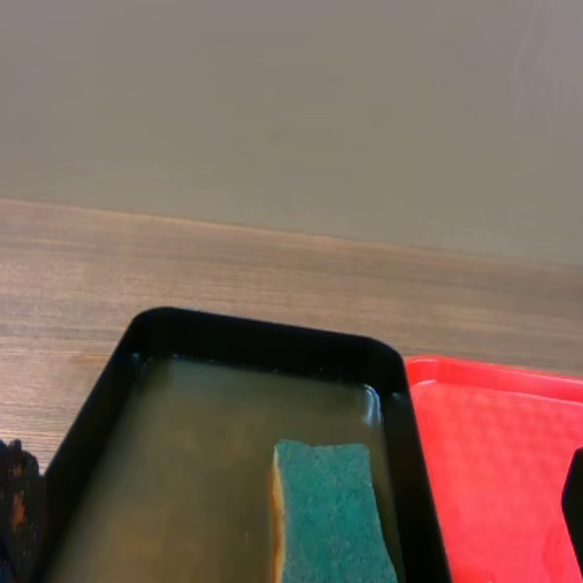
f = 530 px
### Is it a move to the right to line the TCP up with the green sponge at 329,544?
yes

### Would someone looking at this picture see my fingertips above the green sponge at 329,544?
yes

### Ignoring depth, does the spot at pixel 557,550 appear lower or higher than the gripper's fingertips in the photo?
lower

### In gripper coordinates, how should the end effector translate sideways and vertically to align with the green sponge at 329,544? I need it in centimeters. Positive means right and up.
[1.2, -13.8]

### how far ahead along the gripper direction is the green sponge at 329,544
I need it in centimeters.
9.5

